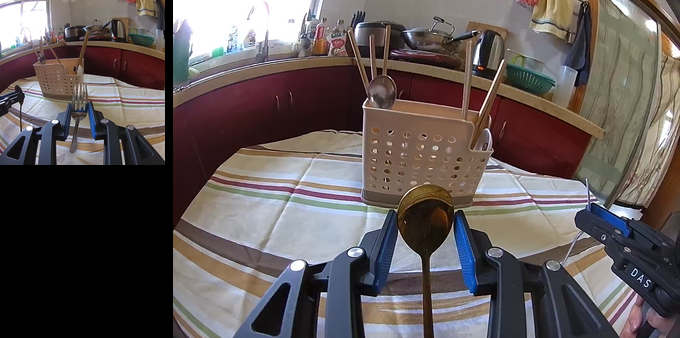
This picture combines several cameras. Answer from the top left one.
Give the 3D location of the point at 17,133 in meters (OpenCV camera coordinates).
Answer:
(-0.203, 0.160, 0.175)

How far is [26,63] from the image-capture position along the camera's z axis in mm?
725

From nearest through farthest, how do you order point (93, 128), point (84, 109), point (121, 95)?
point (93, 128), point (84, 109), point (121, 95)

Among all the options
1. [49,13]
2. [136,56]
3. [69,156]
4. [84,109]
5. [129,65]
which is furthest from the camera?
[49,13]

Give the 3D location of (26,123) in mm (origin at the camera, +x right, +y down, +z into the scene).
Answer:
(-184, 136, 215)

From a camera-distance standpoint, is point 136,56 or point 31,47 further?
point 31,47

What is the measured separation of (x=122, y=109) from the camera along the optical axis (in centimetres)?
25.7

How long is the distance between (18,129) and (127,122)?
1.139 feet

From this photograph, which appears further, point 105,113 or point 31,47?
point 31,47

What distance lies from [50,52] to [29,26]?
0.88 metres

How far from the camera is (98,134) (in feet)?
0.21

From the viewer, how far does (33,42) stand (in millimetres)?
1162

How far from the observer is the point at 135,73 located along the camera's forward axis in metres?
0.53

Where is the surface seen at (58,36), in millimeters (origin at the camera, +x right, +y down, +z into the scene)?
(-366, -717, 1150)

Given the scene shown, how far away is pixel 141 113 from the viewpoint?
0.23m

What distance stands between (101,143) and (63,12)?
1.98 meters

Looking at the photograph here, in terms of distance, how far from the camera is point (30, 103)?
0.30 m

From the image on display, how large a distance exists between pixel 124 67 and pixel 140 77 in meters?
0.14

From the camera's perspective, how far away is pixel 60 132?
0.220ft

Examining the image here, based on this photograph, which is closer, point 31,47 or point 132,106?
point 132,106

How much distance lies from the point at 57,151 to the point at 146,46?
0.97 meters

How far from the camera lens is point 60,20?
52.18 inches

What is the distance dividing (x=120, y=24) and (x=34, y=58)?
0.91 metres
